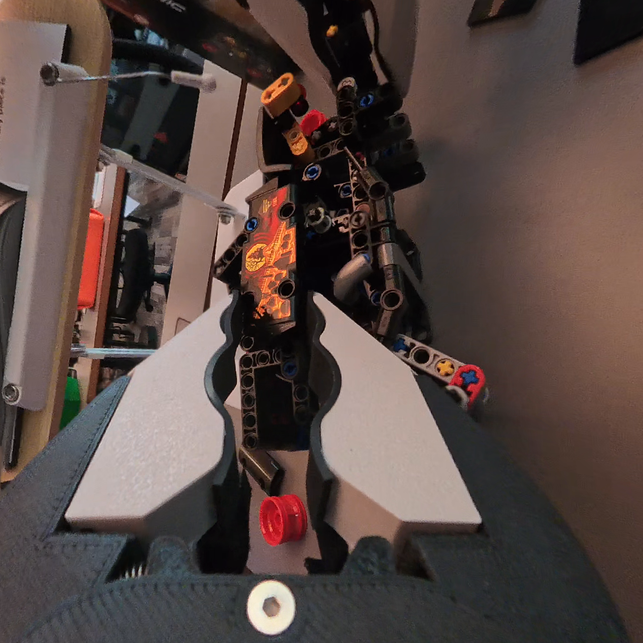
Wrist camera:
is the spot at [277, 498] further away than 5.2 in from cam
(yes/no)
Yes.
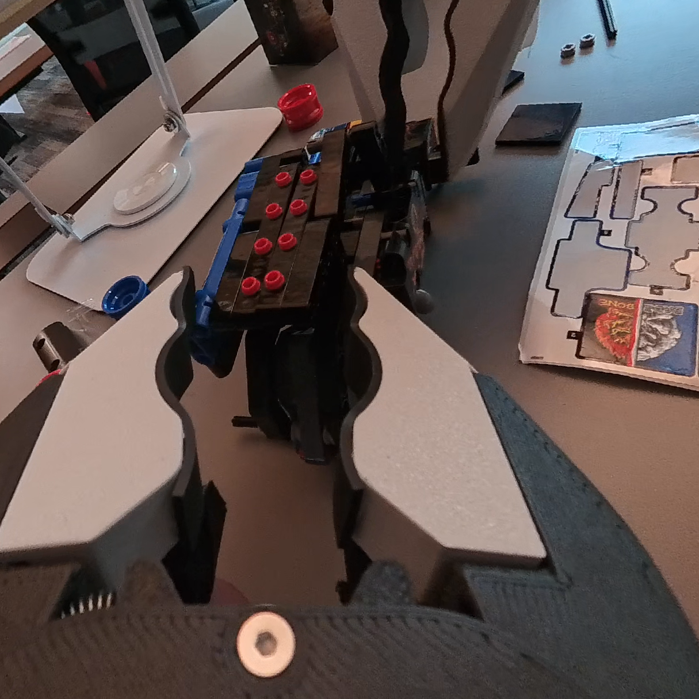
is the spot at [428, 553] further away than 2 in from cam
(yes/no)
Yes.
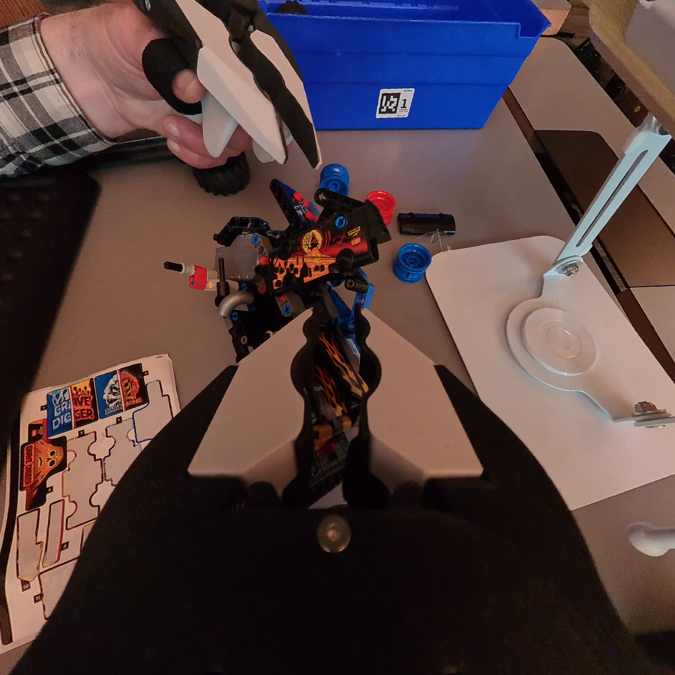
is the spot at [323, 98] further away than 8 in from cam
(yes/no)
Yes.
